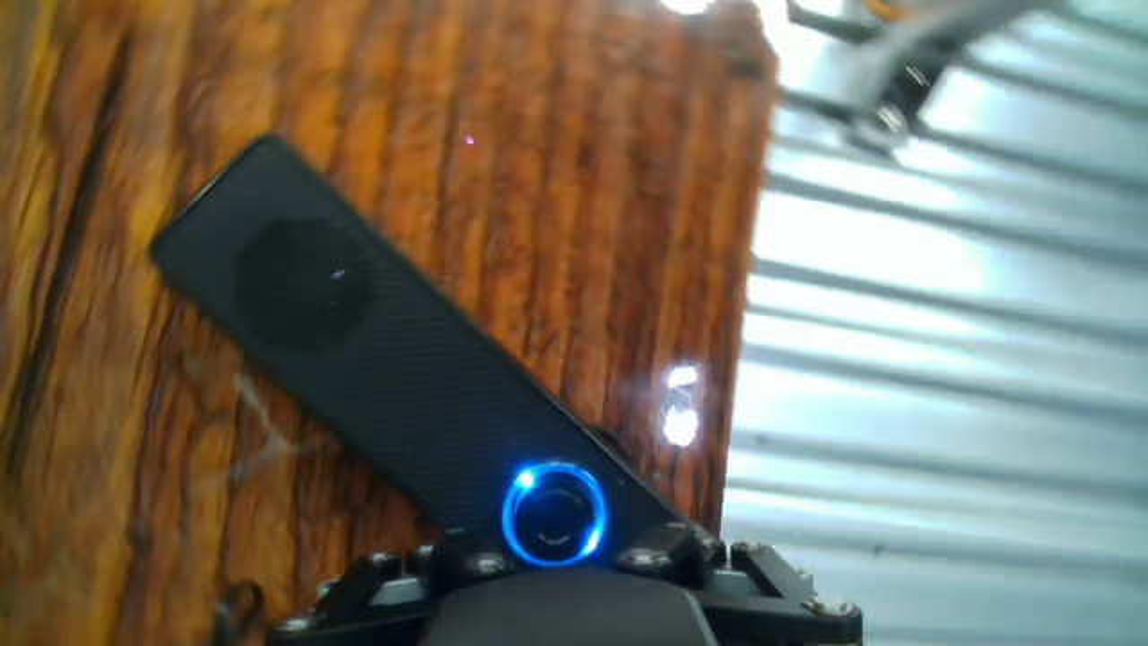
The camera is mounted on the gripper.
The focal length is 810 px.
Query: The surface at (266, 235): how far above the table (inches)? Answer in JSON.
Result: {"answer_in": 2.4}
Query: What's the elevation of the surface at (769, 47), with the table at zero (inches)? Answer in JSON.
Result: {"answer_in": 0.0}
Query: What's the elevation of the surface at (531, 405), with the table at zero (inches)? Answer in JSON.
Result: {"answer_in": 2.5}
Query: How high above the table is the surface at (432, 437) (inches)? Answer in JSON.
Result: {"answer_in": 2.3}
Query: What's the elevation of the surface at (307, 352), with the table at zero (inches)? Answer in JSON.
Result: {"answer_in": 2.3}
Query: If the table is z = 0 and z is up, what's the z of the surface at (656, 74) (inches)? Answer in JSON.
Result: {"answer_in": 0.0}
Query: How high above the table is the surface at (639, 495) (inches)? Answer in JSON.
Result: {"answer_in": 2.5}
